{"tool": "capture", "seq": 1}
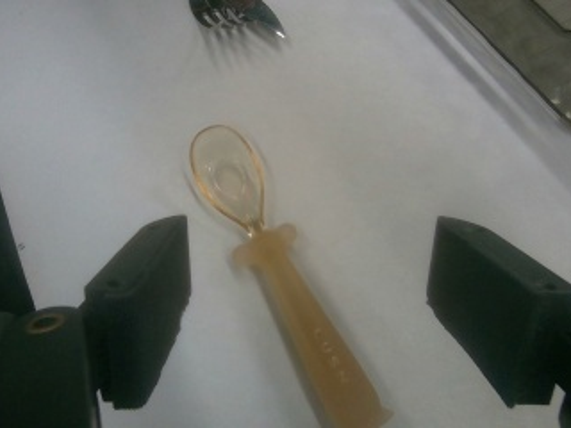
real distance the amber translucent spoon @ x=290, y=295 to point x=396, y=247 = 52 millimetres
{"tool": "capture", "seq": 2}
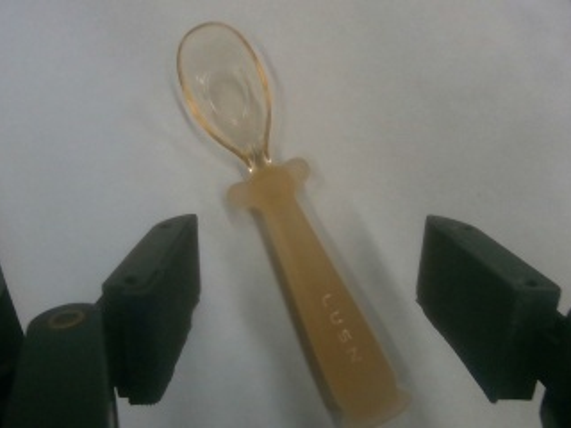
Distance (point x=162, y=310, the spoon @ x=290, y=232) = 57 millimetres
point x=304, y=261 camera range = 117 millimetres
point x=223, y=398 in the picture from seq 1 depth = 140 millimetres
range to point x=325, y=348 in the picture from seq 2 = 111 millimetres
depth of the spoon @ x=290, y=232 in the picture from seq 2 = 121 millimetres
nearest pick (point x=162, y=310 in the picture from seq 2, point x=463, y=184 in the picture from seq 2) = Point x=162, y=310 in the picture from seq 2
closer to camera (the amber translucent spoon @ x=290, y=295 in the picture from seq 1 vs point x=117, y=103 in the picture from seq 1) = The amber translucent spoon @ x=290, y=295 in the picture from seq 1
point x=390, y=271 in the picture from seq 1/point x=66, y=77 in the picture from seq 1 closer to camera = Point x=390, y=271 in the picture from seq 1
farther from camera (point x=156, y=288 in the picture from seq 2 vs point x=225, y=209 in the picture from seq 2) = Point x=225, y=209 in the picture from seq 2
